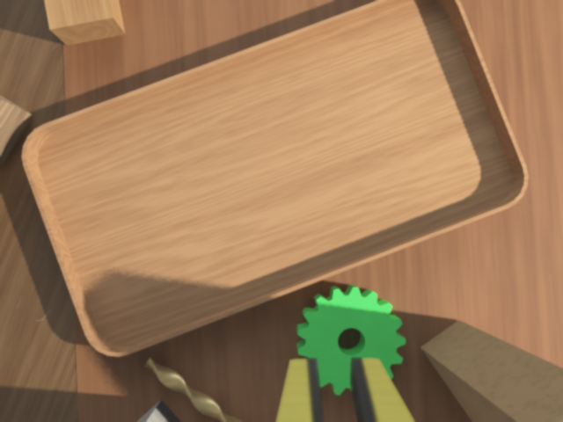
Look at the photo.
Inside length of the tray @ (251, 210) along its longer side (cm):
23.1
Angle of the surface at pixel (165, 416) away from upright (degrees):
0
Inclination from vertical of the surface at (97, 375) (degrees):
90
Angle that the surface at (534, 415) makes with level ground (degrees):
90
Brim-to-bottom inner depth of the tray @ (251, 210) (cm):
1.4
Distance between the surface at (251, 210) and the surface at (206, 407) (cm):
10.3
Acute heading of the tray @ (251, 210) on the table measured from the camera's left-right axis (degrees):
21
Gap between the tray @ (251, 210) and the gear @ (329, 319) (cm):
0.7
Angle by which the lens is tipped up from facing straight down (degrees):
3
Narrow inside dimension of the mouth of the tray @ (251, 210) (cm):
11.8
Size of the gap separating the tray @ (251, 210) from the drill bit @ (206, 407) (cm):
0.6
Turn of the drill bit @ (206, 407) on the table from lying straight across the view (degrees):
36
